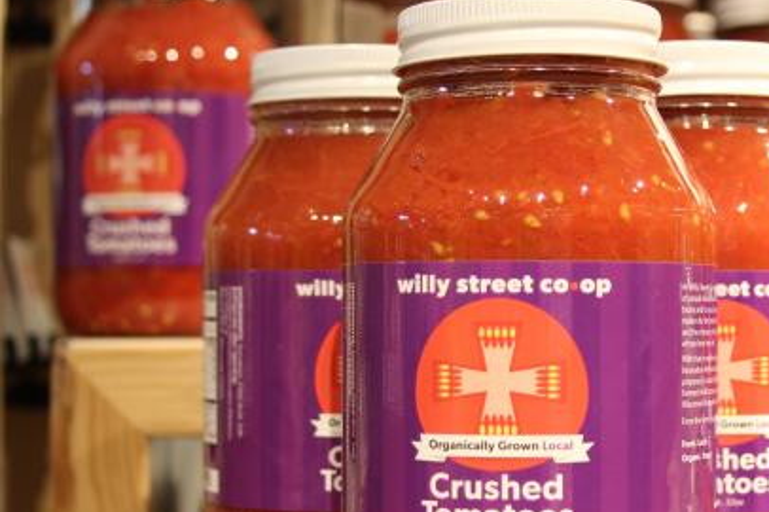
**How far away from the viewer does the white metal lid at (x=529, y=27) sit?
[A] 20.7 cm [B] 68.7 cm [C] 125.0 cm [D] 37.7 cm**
[B]

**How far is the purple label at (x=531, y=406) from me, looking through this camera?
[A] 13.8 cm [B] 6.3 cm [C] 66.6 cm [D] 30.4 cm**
[C]

